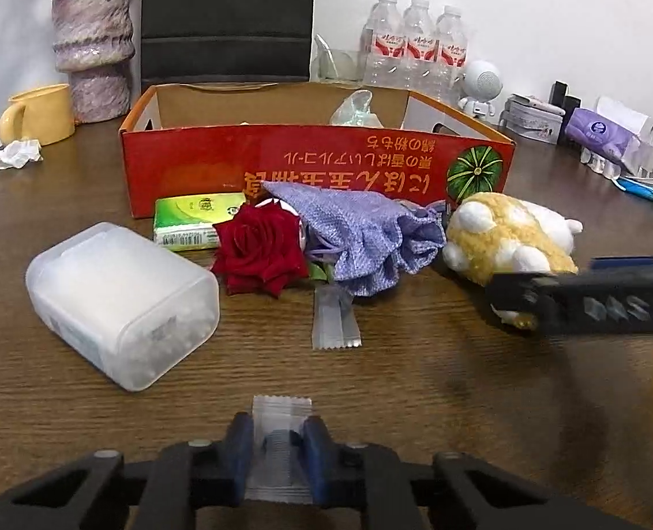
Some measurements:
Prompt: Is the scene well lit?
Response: Yes, the scene is evenly and fairly brightly lit.

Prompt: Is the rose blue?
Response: No, it's red.

Prompt: How much further from the lens than the purple cloth pouch at pixel (x=356, y=234) is the spot at pixel (x=226, y=10)? [centimetres] Round it.
Response: roughly 32 cm

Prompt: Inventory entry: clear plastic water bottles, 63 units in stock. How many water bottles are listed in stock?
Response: The inventory lists 63 units of water bottles.

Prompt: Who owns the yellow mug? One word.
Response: Unknown

Prompt: In the actual world, the spot at pixel (x=226, y=10) is how far from the purple cloth pouch at pixel (x=356, y=234)? [centimetres] Round it.
Response: roughly 51 cm

